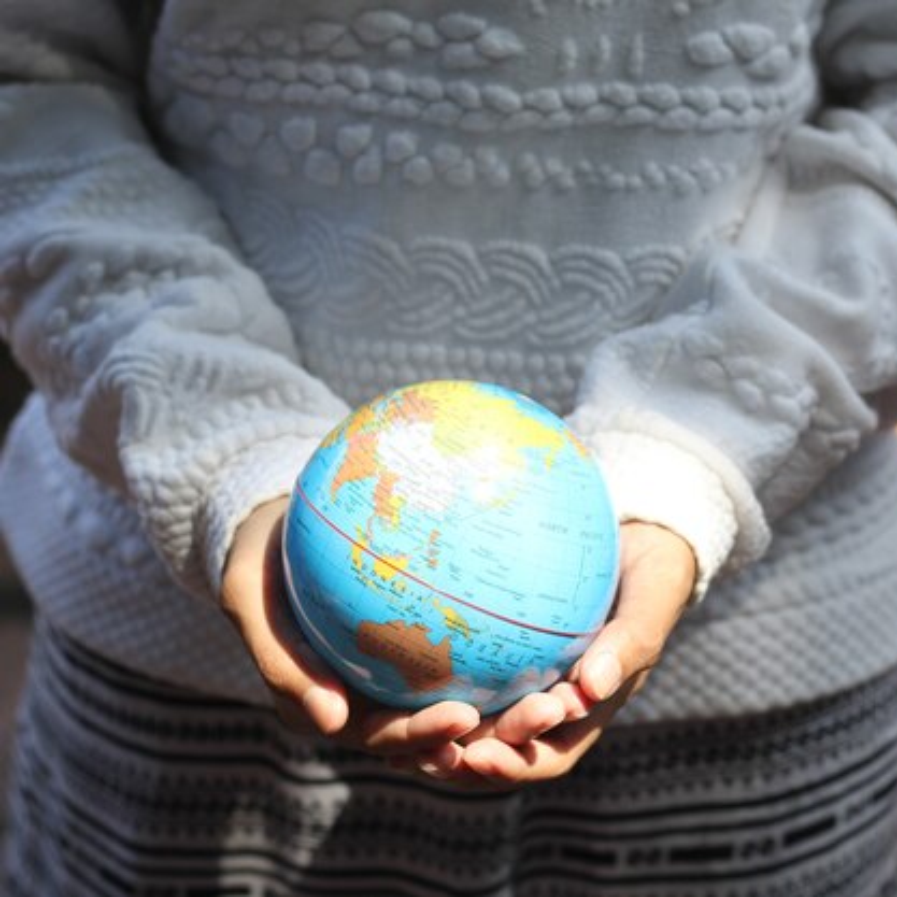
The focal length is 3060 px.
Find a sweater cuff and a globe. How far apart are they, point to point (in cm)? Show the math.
Sweater cuff: pixel (680, 495), depth ≈ 103.2 cm
Globe: pixel (450, 545), depth ≈ 99.9 cm
Difference across the image ≈ 7.7 cm
Depth difference = 103.2 − 99.9 = 3.3 cm
Distance = √(difference across the image² + depth difference²) = √(7.7² + 3.3²) = 8.4 cm
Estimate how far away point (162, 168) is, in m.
1.109
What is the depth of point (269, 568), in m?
1.025
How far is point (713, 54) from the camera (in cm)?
108.2
